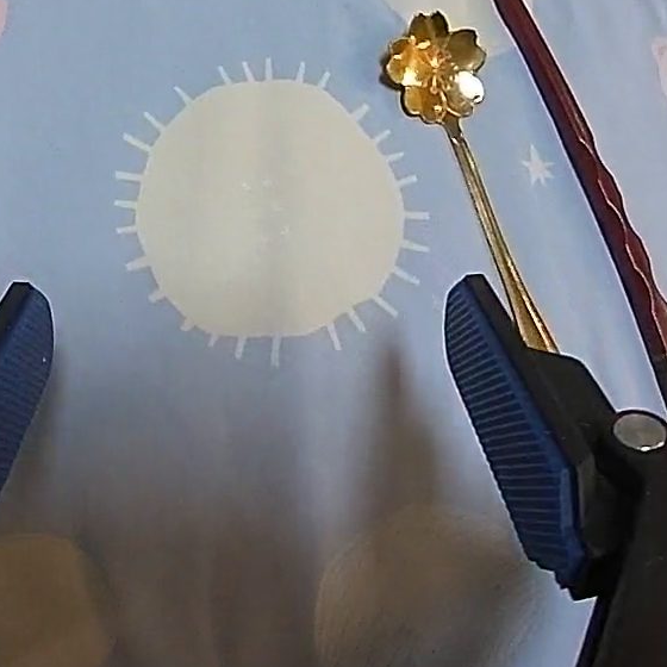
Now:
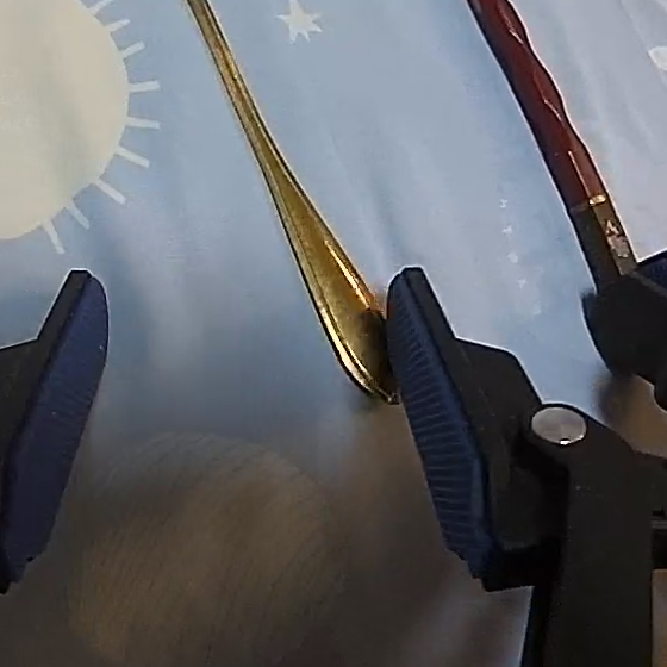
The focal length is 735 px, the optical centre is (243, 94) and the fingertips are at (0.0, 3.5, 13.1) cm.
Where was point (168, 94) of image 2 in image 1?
[435, 224]
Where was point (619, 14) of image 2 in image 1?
out of view
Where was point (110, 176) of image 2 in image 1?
[386, 292]
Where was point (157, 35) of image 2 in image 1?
[427, 170]
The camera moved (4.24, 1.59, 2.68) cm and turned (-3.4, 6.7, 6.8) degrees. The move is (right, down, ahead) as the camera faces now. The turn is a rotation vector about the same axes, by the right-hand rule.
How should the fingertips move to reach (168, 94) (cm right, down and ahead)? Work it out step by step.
In image 1: (435, 224)
Lens distortion: small
Without the rotation = (435, 224) rotated by (3.4, -6.7, -6.8) degrees = (355, 159)
Parallax in x = 355 - 168 = 187 px
Pixels from centre = 355 - 243 = 112 px
Depth = (focal length × move right - pixels from centre × move ahead) / parallax = (735 × 4.24 - 112 × 2.68) / 187 = (3116.4 - 300.16) / 187 = 2816.24 / 187 = 15.1 cm
Right of the camera = (x - centre x) × depth / focal length = (168 - 243) × 15.1 / 735 = -1.5 cm
Down from the camera = (y - centre y) × depth / focal length = (94 - 94) × 15.1 / 735 = 0.0 cm
Offset = (right, down, depth) - fingertips = (-1.5, 0.0, 15.1) - (0.0, 3.5, 13.1) = (-1.5, -3.5, 2.0) cm
Between the fingers? no
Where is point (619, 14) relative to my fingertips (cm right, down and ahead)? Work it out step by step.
In image 1: out of view, so can't triangulate
Depth by eye ≈ 17.3 cm
Right of the camera ≈ 9.8 cm
Down from the camera ≈ -2.1 cm
Offset = (right, down, depth) - fingertips = (9.8, -2.1, 17.3) - (0.0, 3.5, 13.1) = (9.8, -5.6, 4.2) cm
Between the fingers? no
